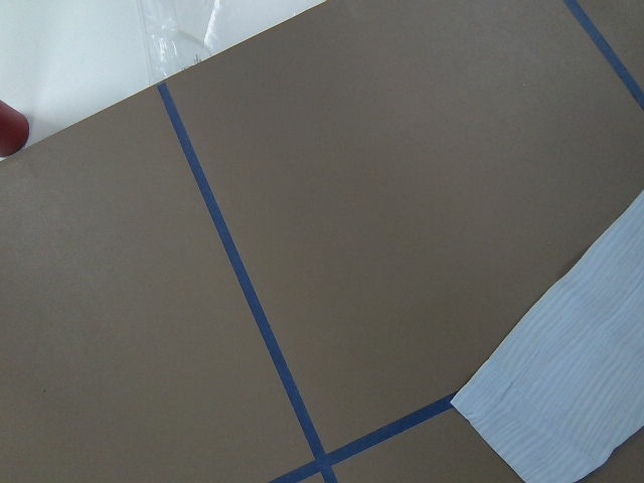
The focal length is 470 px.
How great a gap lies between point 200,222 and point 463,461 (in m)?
0.31

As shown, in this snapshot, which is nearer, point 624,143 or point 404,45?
point 624,143

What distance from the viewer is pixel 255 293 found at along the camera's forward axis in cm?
42.6

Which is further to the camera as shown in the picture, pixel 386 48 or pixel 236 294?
pixel 386 48

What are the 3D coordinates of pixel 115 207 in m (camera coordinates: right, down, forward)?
(-0.203, -0.036, 0.458)

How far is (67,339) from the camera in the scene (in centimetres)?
43.6

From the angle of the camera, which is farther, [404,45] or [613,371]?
[404,45]

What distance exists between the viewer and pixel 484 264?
1.343 feet

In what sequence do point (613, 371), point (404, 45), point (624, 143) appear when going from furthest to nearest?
point (404, 45) > point (624, 143) > point (613, 371)

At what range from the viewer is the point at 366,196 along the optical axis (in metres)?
0.43

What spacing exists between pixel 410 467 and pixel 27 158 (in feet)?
1.55

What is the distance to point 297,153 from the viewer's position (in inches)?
17.71

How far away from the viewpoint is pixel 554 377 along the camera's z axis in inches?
15.11

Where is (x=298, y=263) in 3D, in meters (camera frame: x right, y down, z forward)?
(-0.022, 0.017, 0.427)

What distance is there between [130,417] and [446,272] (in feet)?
1.01

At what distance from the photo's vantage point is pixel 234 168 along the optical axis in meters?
0.45

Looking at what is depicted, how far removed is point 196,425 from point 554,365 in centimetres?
30.7

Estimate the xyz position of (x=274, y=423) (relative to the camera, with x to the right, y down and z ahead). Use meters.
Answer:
(-0.041, 0.153, 0.401)

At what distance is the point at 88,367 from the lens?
0.43 meters

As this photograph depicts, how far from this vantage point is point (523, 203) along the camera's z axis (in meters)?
0.42

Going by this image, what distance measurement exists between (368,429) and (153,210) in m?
0.28

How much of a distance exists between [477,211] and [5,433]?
1.551ft

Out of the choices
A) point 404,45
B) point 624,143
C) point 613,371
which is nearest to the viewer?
point 613,371
